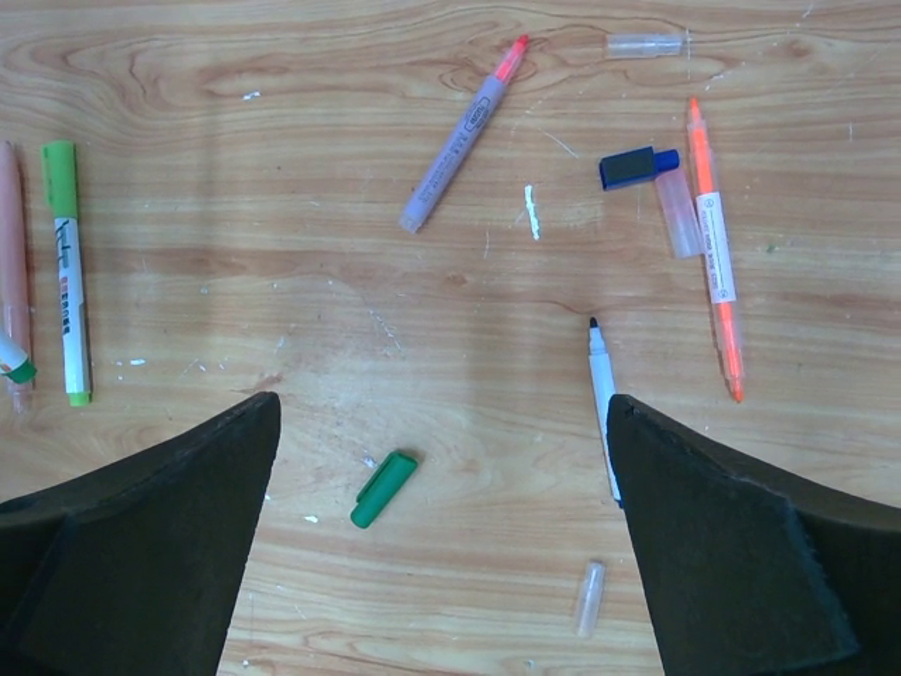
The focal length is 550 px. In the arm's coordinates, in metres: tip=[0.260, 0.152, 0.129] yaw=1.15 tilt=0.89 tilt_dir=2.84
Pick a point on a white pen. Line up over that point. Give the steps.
White pen: at (599, 358)
Where the gripper would land: (468, 379)
Gap right in the picture ≈ 0.061 m
Gap up in the picture ≈ 0.011 m
Picture right, in the arm's axes = (cos(yaw), sin(yaw)) = (cos(1.15), sin(1.15)) = (0.408, 0.913)
Picture up, in the arm's axes = (-sin(yaw), cos(yaw)) = (-0.913, 0.408)
Move = gap right * picture right + gap up * picture up = 0.061 * (0.408, 0.913) + 0.011 * (-0.913, 0.408) = (0.015, 0.060) m
Target = tip + move = (0.260, 0.152) + (0.015, 0.060) = (0.275, 0.212) m
Distance to move = sqrt(0.015^2 + 0.060^2) = 0.062 m
Lined up before the move (within 0.02 m)? 0.062 >= 0.02, so no
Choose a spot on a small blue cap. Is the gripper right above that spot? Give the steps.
Small blue cap: at (639, 165)
Where the gripper would land: (468, 379)
Gap right in the picture ≈ 0.077 m
Gap up in the picture ≈ 0.097 m
Picture right, in the arm's axes = (cos(yaw), sin(yaw)) = (cos(1.15), sin(1.15)) = (0.408, 0.913)
Picture up, in the arm's axes = (-sin(yaw), cos(yaw)) = (-0.913, 0.408)
Move = gap right * picture right + gap up * picture up = 0.077 * (0.408, 0.913) + 0.097 * (-0.913, 0.408) = (-0.057, 0.110) m
Target = tip + move = (0.260, 0.152) + (-0.057, 0.110) = (0.203, 0.262) m
Distance to move = sqrt((-0.057)^2 + 0.110^2) = 0.124 m
Lined up (within 0.02 m)? 0.124 >= 0.02, so no
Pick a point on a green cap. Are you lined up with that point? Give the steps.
Green cap: at (61, 179)
Where the gripper would land: (468, 379)
Gap right in the picture ≈ -0.215 m
Gap up in the picture ≈ 0.102 m
Picture right, in the arm's axes = (cos(yaw), sin(yaw)) = (cos(1.15), sin(1.15)) = (0.408, 0.913)
Picture up, in the arm's axes = (-sin(yaw), cos(yaw)) = (-0.913, 0.408)
Move = gap right * picture right + gap up * picture up = -0.215 * (0.408, 0.913) + 0.102 * (-0.913, 0.408) = (-0.181, -0.155) m
Target = tip + move = (0.260, 0.152) + (-0.181, -0.155) = (0.079, -0.003) m
Distance to move = sqrt((-0.181)^2 + (-0.155)^2) = 0.238 m
Lined up (within 0.02 m)? 0.238 >= 0.02, so no
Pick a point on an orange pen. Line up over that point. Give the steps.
Orange pen: at (727, 323)
Where the gripper would land: (468, 379)
Gap right in the picture ≈ 0.116 m
Gap up in the picture ≈ 0.027 m
Picture right, in the arm's axes = (cos(yaw), sin(yaw)) = (cos(1.15), sin(1.15)) = (0.408, 0.913)
Picture up, in the arm's axes = (-sin(yaw), cos(yaw)) = (-0.913, 0.408)
Move = gap right * picture right + gap up * picture up = 0.116 * (0.408, 0.913) + 0.027 * (-0.913, 0.408) = (0.023, 0.117) m
Target = tip + move = (0.260, 0.152) + (0.023, 0.117) = (0.283, 0.269) m
Distance to move = sqrt(0.023^2 + 0.117^2) = 0.119 m
Lined up before the move (within 0.02 m)? 0.119 >= 0.02, so no
